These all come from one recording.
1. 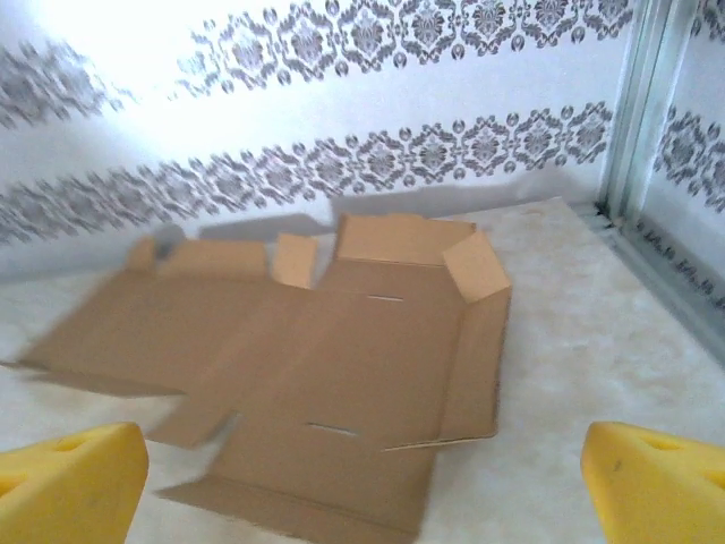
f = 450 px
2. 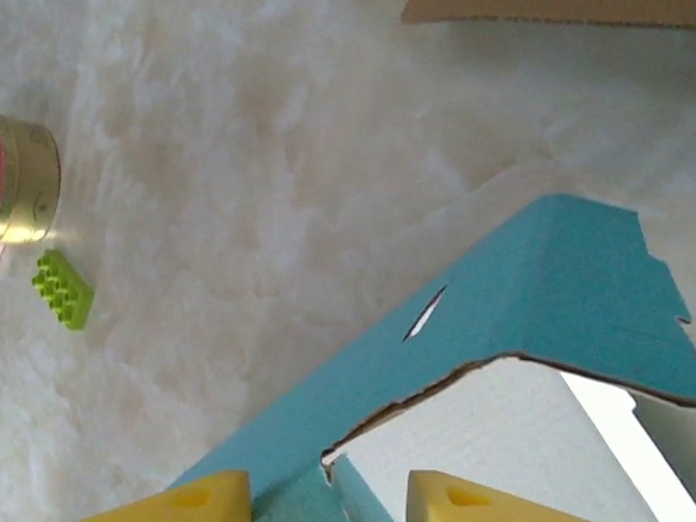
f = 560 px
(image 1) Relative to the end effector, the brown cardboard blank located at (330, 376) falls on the left.
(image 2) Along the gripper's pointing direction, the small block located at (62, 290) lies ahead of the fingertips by 27.9 cm.
